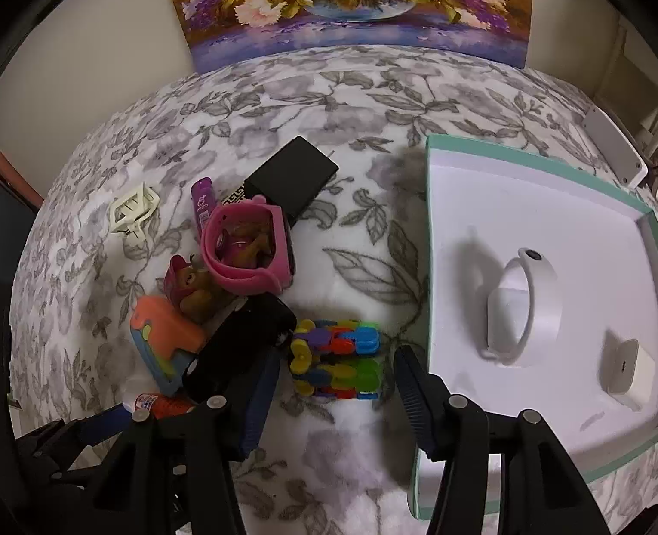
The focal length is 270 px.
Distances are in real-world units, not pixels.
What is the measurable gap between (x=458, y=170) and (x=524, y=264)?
0.107 m

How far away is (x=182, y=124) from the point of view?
0.256 metres

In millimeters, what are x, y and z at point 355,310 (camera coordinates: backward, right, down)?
(-152, 16, 25)

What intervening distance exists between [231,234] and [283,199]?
0.040 m

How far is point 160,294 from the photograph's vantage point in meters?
0.177

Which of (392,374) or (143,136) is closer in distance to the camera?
(392,374)

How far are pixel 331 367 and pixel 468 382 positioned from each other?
80 millimetres

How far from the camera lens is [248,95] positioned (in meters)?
0.264

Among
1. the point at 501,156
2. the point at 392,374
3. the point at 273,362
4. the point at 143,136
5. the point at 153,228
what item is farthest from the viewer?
the point at 143,136

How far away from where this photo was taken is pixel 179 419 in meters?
0.066

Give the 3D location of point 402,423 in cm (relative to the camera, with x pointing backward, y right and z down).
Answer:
(-12.2, 4.0, 8.4)

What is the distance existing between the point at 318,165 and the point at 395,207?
60mm

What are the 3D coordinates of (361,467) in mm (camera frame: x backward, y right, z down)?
(-114, 17, 110)

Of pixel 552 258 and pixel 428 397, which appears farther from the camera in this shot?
pixel 552 258

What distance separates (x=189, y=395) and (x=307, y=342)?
72 millimetres

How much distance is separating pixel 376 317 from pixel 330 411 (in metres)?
0.060

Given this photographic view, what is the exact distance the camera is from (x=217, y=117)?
0.261m

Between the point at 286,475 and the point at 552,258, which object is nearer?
the point at 286,475

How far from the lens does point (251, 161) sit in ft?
0.712

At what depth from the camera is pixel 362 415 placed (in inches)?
5.00

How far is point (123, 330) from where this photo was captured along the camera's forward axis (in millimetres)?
169

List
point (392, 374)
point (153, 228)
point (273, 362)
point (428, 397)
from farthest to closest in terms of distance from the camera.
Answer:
point (153, 228) > point (392, 374) > point (273, 362) > point (428, 397)

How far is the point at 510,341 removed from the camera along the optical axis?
113 millimetres
